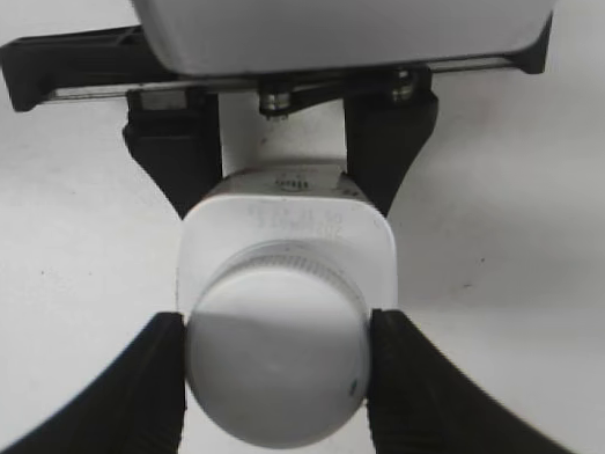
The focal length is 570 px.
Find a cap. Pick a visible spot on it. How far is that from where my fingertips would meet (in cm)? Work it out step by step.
Where the fingertips would meet: at (279, 355), depth ~ 12.1 cm
Cap: at (278, 367), depth ~ 11.2 cm
Forward = object depth - fingertip depth = 11.2 - 12.1 = -0.9 cm
Right of the fingertips ~ 0.0 cm
Down from the fingertips ~ 0.1 cm
Straight-line distance = sqrt(forward**2 + right**2 + down**2) = sqrt((-0.9)**2 + 0.0**2 + 0.1**2) = 0.9 cm
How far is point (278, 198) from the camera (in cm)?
14.3
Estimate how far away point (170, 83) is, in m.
0.18
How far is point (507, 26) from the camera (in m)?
0.09
